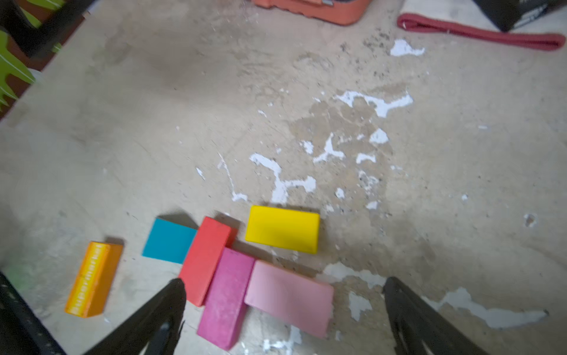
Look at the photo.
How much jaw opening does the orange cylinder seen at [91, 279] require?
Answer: About 3.1 centimeters
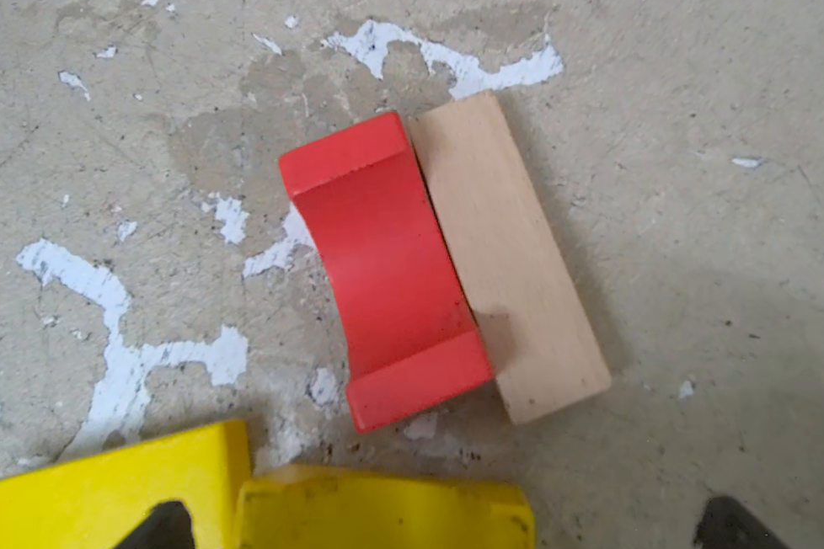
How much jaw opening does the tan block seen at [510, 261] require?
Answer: About 2.5 centimeters
